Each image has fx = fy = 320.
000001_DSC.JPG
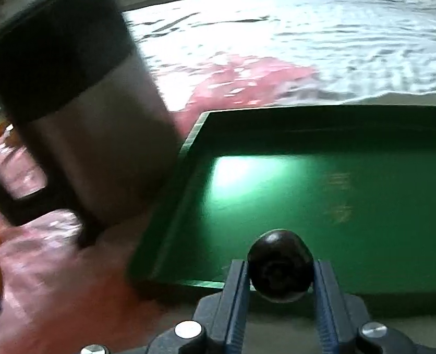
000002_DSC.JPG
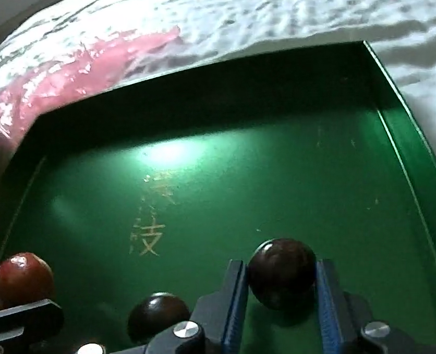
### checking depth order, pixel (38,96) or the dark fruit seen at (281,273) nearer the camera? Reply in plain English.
The dark fruit seen at (281,273), by the look of it.

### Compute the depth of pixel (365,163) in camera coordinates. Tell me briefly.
Maybe 16.9 centimeters.

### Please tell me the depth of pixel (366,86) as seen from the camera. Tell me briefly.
Approximately 20.8 centimeters.

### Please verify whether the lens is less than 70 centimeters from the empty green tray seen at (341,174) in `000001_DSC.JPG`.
Yes

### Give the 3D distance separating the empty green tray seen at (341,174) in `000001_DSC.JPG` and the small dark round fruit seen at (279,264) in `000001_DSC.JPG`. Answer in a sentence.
It's about 20.0 centimeters.

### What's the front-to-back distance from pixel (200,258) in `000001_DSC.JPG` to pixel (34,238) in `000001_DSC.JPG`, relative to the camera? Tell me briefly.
Around 6.3 centimeters deeper.

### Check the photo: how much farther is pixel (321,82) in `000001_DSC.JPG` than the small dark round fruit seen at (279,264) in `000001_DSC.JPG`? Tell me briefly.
About 30.5 centimeters further away.

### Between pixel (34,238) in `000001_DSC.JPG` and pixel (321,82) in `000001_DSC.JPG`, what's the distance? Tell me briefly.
Approximately 41.5 centimeters.

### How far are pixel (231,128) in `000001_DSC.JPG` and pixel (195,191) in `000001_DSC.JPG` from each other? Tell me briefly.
9.9 centimeters

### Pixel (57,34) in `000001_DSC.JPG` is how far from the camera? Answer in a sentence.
It's 18.6 centimeters away.

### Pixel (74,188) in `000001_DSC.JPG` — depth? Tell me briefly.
Depth: 26.7 centimeters.

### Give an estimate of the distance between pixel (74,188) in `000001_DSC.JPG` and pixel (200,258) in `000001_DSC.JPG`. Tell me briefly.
~12.8 centimeters

